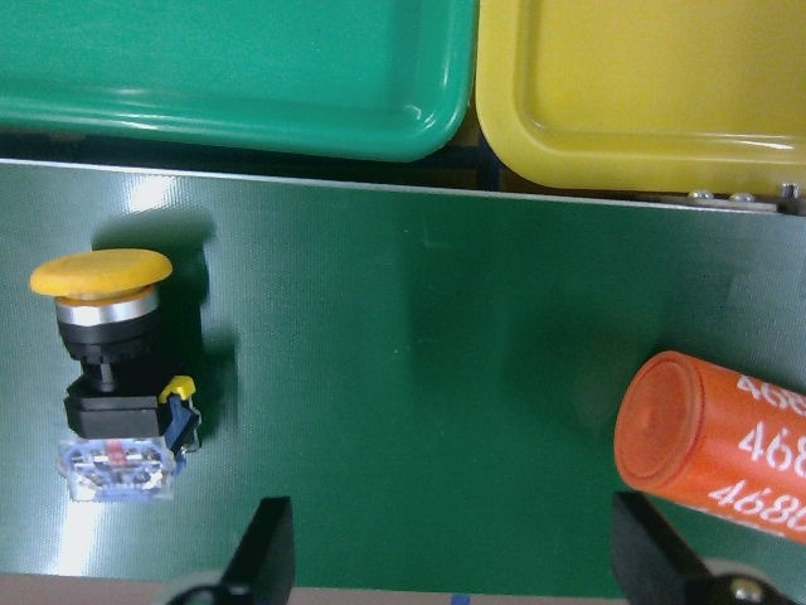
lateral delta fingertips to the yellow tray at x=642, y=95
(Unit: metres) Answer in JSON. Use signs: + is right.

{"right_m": 0.089}

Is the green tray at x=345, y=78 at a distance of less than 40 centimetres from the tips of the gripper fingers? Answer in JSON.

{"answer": true}

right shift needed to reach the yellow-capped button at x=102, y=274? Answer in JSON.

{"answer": false}

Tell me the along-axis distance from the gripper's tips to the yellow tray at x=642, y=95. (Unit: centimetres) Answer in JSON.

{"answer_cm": 10.5}

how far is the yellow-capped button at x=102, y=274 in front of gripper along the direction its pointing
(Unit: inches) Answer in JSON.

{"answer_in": 0.5}

